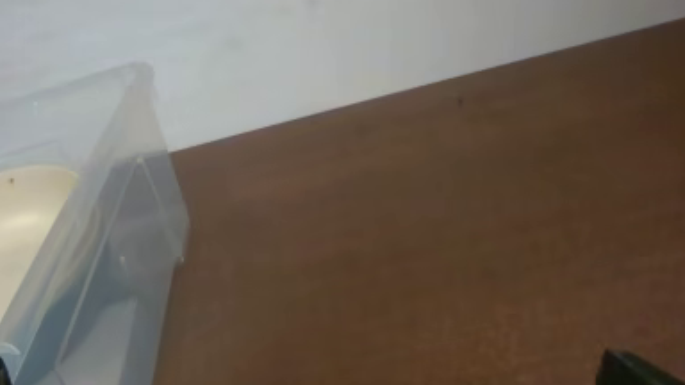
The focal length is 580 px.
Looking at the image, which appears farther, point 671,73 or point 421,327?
point 671,73

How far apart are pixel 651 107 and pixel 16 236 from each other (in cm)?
51.7

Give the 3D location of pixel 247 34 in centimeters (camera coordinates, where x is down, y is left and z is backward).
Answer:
(-15.9, 9.7, -57.3)

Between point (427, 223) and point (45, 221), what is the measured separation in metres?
0.295

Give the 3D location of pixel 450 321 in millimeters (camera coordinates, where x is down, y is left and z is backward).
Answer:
(72, -59, -332)

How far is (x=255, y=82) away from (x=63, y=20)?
0.662ft

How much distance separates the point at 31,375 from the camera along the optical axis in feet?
0.665

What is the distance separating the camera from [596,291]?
1.074 ft

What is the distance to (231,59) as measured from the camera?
58.5cm

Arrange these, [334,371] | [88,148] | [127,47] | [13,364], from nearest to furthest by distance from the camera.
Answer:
[13,364] → [334,371] → [88,148] → [127,47]

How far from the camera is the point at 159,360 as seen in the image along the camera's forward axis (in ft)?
1.170

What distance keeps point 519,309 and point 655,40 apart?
38.7cm

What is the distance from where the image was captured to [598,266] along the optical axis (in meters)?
0.344

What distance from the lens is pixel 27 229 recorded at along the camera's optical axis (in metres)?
0.444

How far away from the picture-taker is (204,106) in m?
0.608

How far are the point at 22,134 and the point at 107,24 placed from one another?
161 millimetres

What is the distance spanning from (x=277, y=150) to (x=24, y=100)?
0.767 ft

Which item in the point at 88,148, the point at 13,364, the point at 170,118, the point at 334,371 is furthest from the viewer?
the point at 170,118

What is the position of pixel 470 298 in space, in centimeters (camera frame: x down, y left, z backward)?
(6.1, -7.3, -34.4)

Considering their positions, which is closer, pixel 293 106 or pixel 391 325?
pixel 391 325

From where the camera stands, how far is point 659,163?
413 mm

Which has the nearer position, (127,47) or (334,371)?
(334,371)

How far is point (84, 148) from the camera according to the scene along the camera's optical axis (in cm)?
45.8
